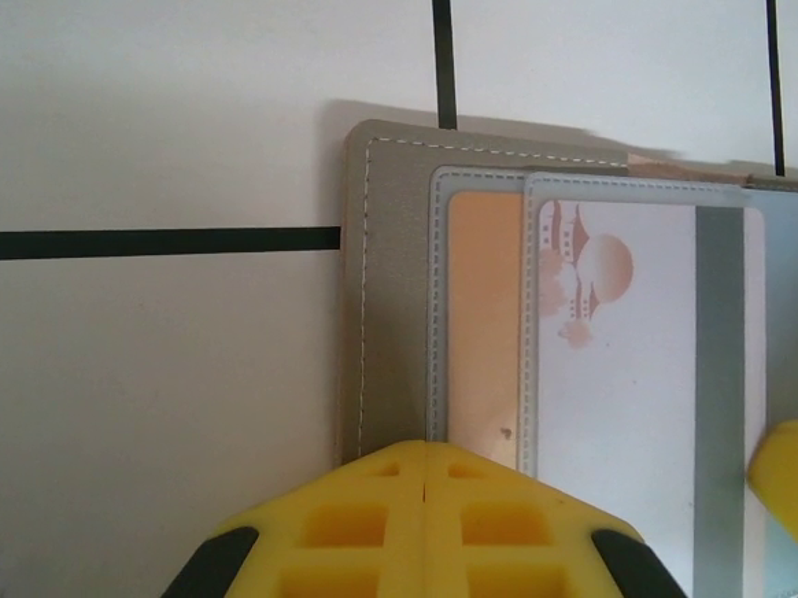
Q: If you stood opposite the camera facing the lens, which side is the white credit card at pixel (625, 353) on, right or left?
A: Left.
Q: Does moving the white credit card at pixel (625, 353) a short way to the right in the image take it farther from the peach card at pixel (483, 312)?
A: Yes.
